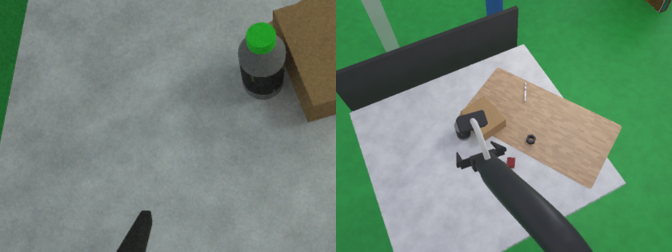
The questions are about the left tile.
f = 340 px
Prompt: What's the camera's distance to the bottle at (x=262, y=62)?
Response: approximately 33.4 centimeters

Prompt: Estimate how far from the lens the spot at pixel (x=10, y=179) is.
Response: approximately 47.3 centimeters

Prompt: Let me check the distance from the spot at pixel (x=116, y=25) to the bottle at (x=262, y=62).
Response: approximately 26.2 centimeters

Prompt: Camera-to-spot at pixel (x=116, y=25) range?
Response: approximately 51.1 centimeters

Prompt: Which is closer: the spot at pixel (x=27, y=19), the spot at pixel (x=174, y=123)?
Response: the spot at pixel (x=174, y=123)

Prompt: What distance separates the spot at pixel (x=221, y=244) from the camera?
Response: approximately 37.1 centimeters

